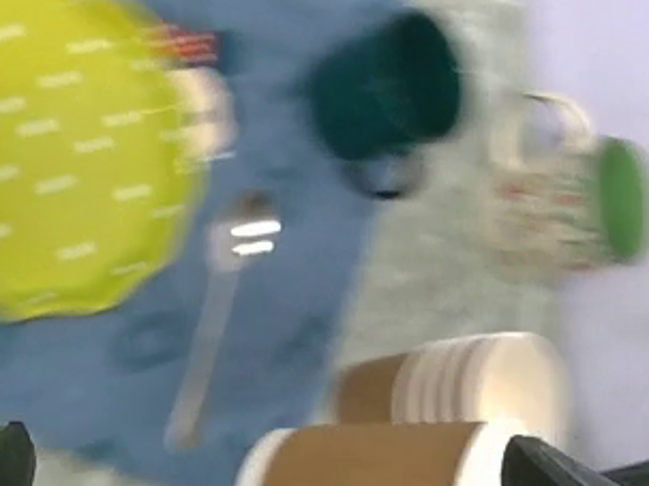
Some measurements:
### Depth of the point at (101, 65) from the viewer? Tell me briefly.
From where the picture was taken, the point at (101, 65) is about 49.2 centimetres away.

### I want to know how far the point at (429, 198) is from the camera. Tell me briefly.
The estimated depth of the point at (429, 198) from the camera is 68.7 centimetres.

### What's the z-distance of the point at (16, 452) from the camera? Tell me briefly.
The range from the camera to the point at (16, 452) is 13.7 centimetres.

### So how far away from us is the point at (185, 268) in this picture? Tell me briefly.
In this image, the depth of the point at (185, 268) is roughly 51.6 centimetres.

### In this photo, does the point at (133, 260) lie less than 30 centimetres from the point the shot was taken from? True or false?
False

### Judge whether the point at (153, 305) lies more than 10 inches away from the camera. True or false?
True

